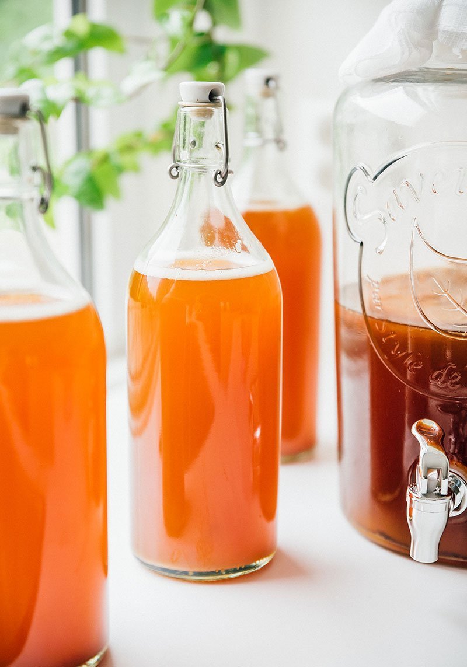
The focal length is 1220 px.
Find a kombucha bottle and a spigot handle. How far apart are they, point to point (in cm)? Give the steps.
Kombucha bottle: pixel (204, 369), depth ≈ 78.7 cm
Spigot handle: pixel (428, 493), depth ≈ 78.2 cm
Difference across the image ≈ 16.4 cm
Depth difference = 78.7 − 78.2 = 0.5 cm
Distance = √(difference across the image² + depth difference²) = √(16.4² + 0.5²) = 16.4 cm
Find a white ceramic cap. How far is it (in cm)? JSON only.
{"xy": [201, 91], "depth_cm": 75.9}
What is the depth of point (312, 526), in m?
0.92
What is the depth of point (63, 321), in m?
0.69
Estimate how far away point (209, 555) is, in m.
0.82
